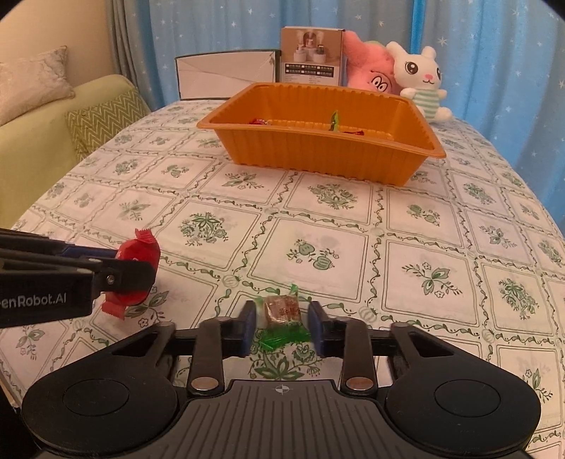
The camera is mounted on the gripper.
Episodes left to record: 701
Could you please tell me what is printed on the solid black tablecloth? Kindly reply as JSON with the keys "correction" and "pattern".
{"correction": "The tablecloth is not solid black; it is white.", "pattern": "green leafy plants in outlined squares"}

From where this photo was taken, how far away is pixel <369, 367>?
6.4 cm.

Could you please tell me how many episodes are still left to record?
There are 701 episodes left to record.

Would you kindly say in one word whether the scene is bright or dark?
Bright

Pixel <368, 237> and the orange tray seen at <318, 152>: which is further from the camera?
The orange tray seen at <318, 152>.

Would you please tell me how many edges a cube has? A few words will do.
It has twelve edges.

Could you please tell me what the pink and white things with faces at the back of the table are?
They appear to be soft plush toys.

